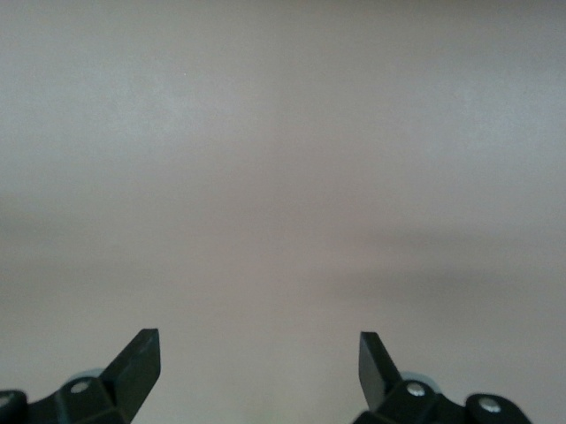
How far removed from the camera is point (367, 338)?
13.9cm

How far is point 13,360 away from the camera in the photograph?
62.8 centimetres

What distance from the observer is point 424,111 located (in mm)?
535

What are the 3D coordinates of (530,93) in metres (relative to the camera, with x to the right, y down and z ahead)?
(0.380, -0.187, 0.526)

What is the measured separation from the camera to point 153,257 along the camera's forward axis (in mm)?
588

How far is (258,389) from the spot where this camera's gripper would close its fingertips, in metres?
0.537

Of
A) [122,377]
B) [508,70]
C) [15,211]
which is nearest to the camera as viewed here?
[122,377]

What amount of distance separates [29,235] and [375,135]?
0.609m

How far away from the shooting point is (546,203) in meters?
0.555

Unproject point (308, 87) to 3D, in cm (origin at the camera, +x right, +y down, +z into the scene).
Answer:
(3.6, -19.6, 53.3)

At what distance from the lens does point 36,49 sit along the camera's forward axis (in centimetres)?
53.2

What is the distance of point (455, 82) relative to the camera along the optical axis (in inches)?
20.70

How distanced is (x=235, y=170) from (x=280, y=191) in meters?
0.081

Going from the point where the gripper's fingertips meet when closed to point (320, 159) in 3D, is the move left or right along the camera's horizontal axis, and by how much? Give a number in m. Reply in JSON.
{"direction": "right", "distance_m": 0.068}

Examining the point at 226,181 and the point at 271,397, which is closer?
the point at 226,181

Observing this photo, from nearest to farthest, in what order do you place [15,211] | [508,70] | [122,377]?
[122,377] → [508,70] → [15,211]

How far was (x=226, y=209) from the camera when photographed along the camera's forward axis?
571mm

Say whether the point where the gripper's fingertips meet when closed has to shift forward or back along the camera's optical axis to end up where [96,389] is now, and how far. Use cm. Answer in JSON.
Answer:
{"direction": "back", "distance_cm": 5.8}

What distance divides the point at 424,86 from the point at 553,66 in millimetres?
194

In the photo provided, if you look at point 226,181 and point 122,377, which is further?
point 226,181

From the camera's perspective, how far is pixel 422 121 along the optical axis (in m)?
0.537

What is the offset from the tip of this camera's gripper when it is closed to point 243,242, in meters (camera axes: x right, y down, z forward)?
(-0.060, -0.010, 0.417)

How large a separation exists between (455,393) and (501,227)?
1.035 feet

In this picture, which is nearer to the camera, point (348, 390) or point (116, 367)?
point (116, 367)

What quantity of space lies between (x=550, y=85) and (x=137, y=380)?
26.12 inches

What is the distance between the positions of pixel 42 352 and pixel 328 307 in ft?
1.744

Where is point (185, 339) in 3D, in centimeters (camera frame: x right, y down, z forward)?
(-18.0, 22.8, 61.4)
